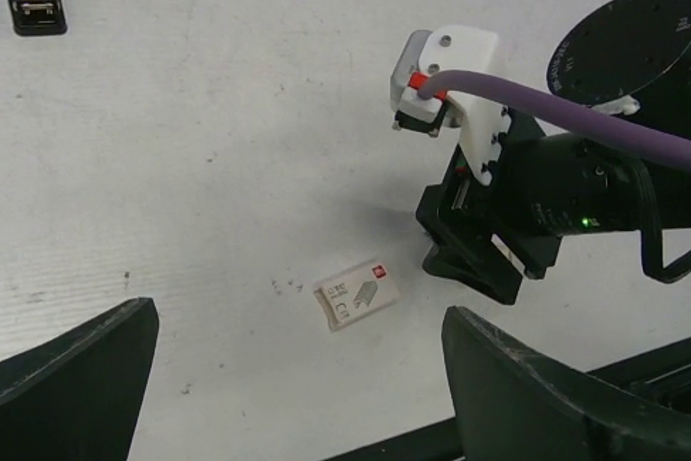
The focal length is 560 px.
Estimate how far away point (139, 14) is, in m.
0.39
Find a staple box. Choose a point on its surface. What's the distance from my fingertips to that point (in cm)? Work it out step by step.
Where the fingertips would meet: at (297, 316), depth ≈ 14.9 cm
Staple box: at (354, 295), depth ≈ 38.0 cm
Ahead = object depth − fingertip depth = 38.0 − 14.9 = 23.1 cm
Right of the fingertips ≈ 3.1 cm
Down from the fingertips ≈ 1.3 cm
Straight-line distance = √(ahead² + right² + down²) = √(23.1² + 3.1² + 1.3²) = 23.3 cm
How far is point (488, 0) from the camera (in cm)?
52.8
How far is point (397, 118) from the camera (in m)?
0.29
